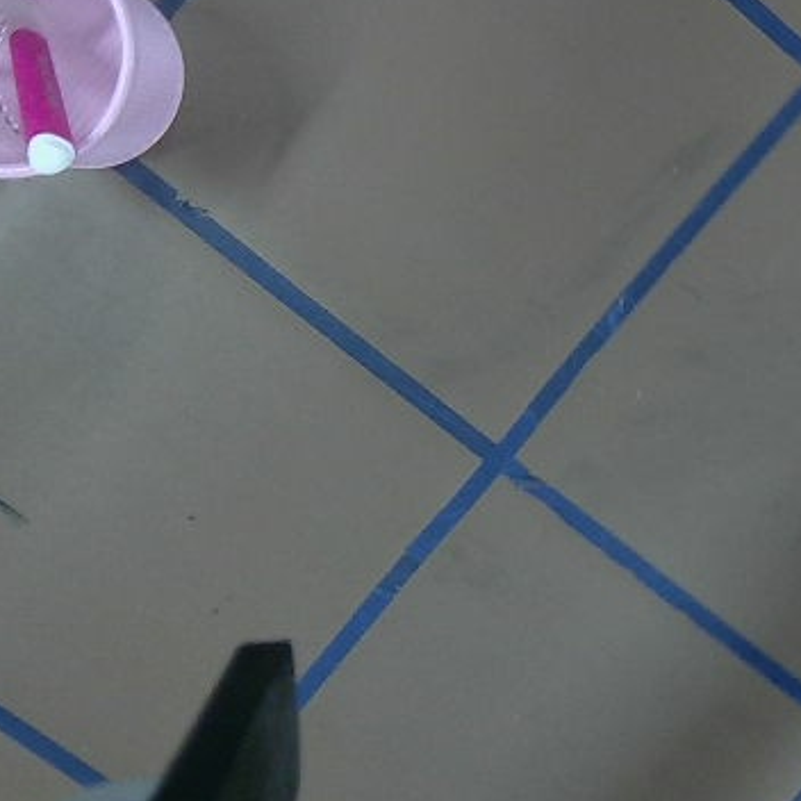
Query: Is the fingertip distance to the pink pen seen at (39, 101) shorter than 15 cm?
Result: No.
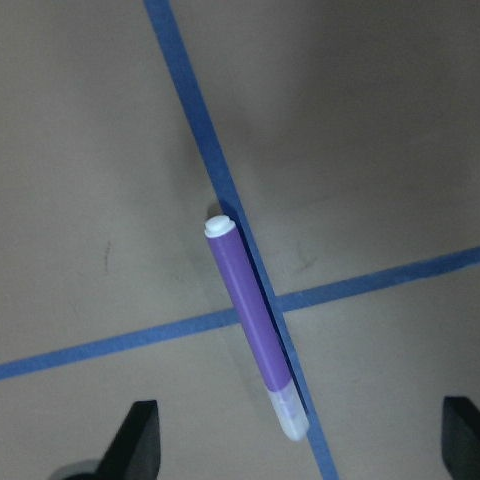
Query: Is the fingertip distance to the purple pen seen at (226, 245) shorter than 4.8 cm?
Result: No.
